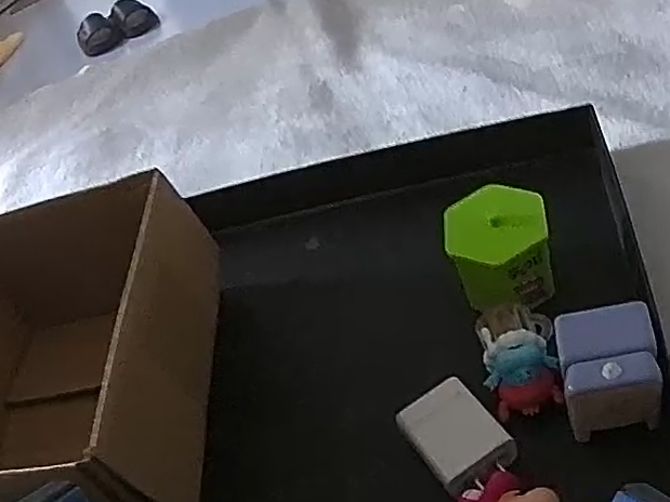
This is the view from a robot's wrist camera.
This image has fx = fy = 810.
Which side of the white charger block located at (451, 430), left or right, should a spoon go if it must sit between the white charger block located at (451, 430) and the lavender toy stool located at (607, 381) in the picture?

Right.

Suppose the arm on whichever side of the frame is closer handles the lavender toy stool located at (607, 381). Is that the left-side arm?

No.

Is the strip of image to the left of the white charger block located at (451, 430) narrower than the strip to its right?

No.

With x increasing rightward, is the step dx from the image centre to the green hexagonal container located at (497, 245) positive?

Yes.

